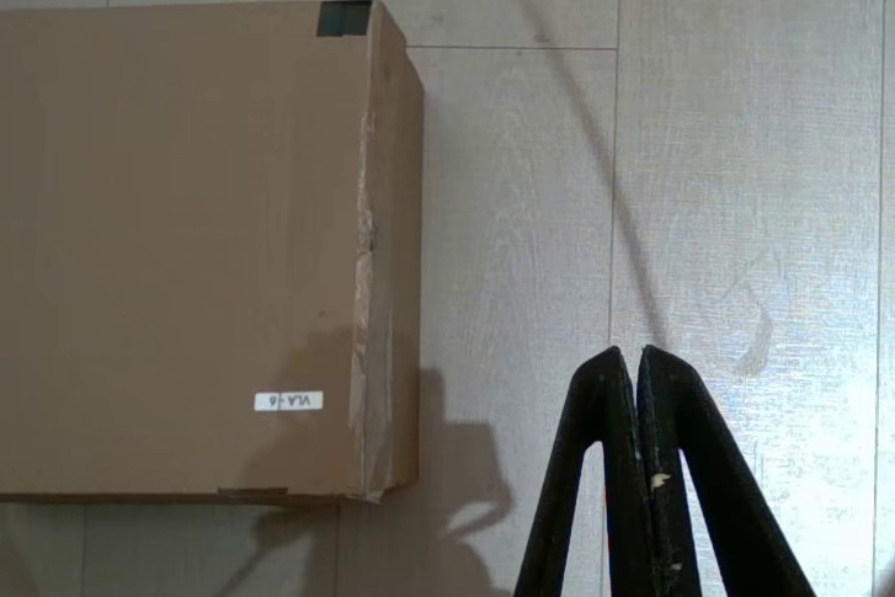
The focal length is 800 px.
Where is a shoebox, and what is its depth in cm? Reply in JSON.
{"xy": [101, 251], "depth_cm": 47.9}
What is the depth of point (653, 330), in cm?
60.3
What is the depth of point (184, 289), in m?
0.474
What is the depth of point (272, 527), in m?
0.610
